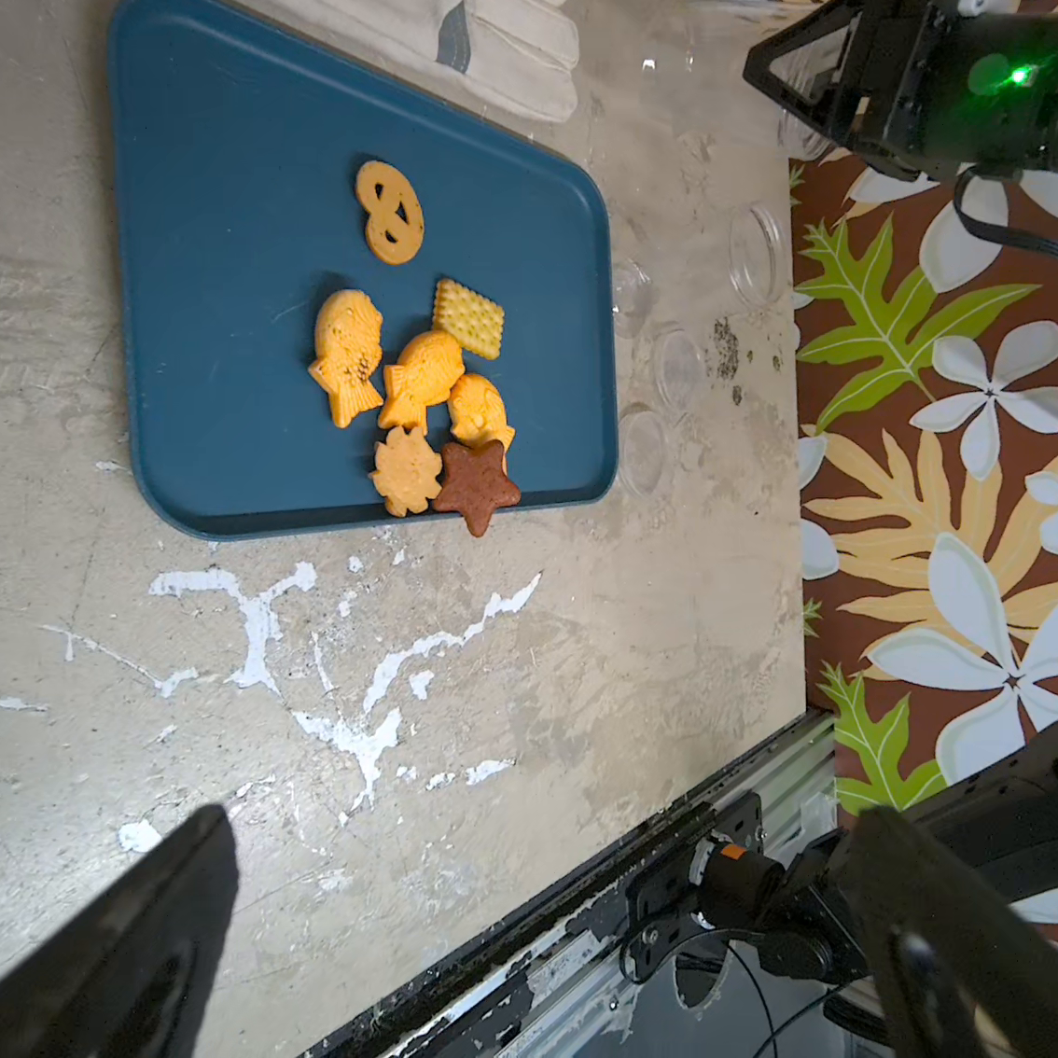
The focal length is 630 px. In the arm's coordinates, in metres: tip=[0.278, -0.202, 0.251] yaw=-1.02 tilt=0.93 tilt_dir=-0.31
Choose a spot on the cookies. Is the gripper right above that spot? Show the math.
Cookies: at (422, 375)
Going straight down, the gripper lands at: (140, 658)
Gap right in the picture ≈ 0.120 m
Gap up in the picture ≈ 0.128 m
Picture right, in the arm's axes = (cos(yaw), sin(yaw)) = (cos(-1.02), sin(-1.02)) = (0.523, -0.852)
Picture up, in the arm's axes = (-sin(yaw), cos(yaw)) = (0.852, 0.523)
Move = gap right × picture right + gap up × picture up = 0.120 × (0.523, -0.852) + 0.128 × (0.852, 0.523) = (0.172, -0.035) m
New position = tip + move = (0.278, -0.202) + (0.172, -0.035) = (0.450, -0.237) m
Length of the move = √(0.172² + (-0.035)²) = 0.176 m
Lined up (within 0.02 m)? 0.176 ≥ 0.02, so no
